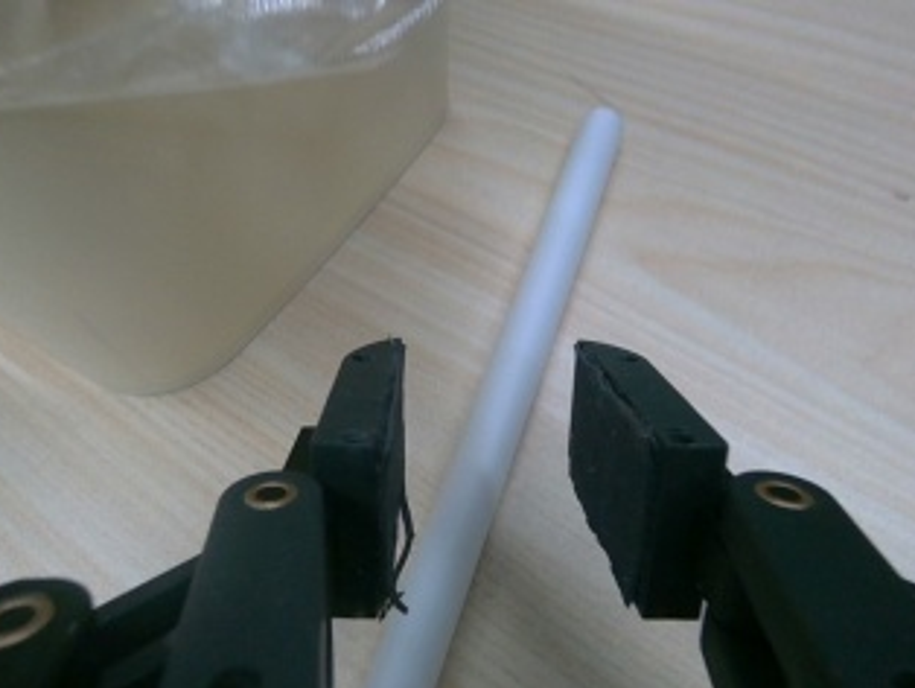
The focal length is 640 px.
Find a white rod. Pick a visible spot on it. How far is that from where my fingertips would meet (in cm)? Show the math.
Where the fingertips would meet: pixel (483, 386), depth ≈ 11.2 cm
White rod: pixel (514, 383), depth ≈ 14.4 cm
Ahead = object depth - fingertip depth = 14.4 - 11.2 = 3.2 cm
Right of the fingertips ≈ 1.0 cm
Down from the fingertips ≈ 0.1 cm
Straight-line distance = √(ahead² + right² + down²) = √(3.2² + 1.0² + 0.1²) = 3.4 cm
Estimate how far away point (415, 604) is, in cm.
12.0
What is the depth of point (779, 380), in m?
0.15
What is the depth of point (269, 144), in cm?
12.7
